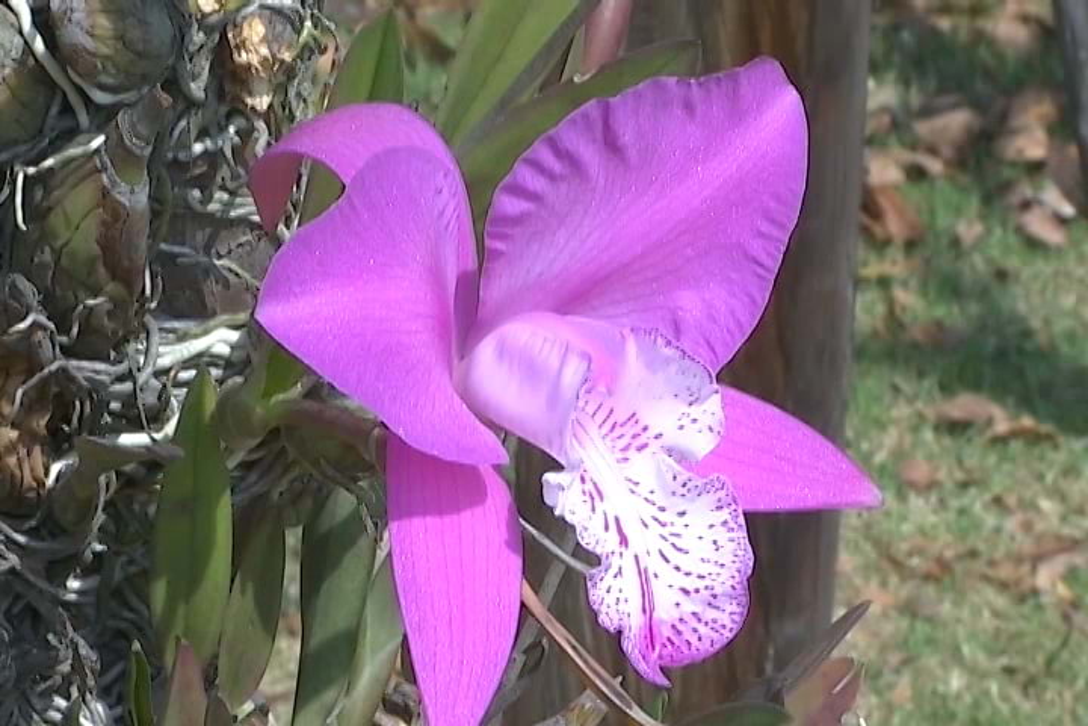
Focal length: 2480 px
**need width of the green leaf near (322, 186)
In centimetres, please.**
~1.7 cm

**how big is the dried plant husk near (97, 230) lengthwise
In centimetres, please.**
~5.9 cm

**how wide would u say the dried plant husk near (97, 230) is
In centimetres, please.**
~2.5 cm

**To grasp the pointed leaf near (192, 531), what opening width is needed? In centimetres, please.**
~1.8 cm

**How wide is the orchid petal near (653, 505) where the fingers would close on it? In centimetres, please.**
~3.8 cm

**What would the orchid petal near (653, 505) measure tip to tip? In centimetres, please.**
~7.6 cm

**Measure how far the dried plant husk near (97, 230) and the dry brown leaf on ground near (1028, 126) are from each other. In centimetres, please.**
~134.5 cm

